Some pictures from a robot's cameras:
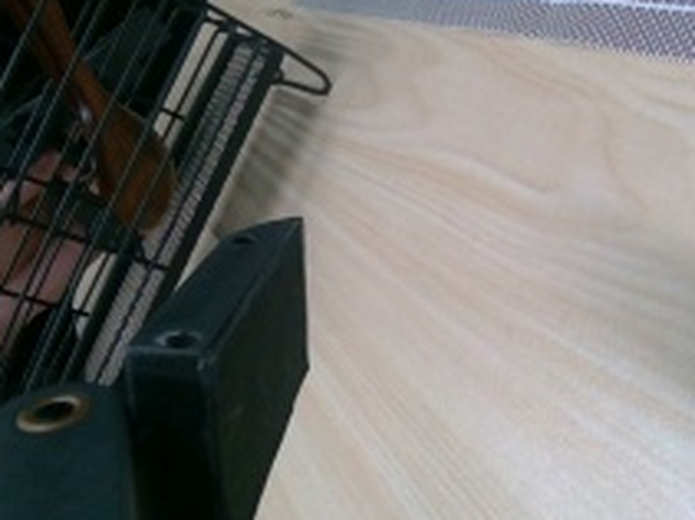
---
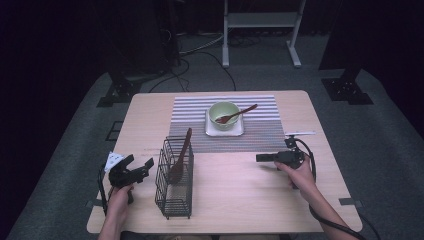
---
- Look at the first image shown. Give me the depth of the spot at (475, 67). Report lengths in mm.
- 226 millimetres
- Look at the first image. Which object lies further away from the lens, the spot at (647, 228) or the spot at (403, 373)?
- the spot at (403, 373)
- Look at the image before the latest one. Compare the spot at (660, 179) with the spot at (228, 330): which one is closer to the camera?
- the spot at (228, 330)
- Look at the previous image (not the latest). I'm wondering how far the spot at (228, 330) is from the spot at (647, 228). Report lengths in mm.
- 108 millimetres
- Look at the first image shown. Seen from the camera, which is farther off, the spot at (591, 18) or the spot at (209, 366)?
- the spot at (591, 18)
